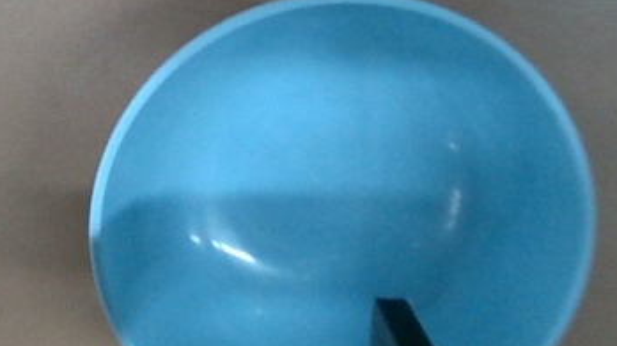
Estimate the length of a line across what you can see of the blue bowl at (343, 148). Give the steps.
Actual size ≈ 13.6 cm
Edges: (114, 329), (564, 110)
Apparent size = √((564 − 114)² + (329 − 110)²) = 500 px
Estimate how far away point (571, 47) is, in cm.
23.1
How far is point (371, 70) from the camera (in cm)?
22.3
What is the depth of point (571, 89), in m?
0.234
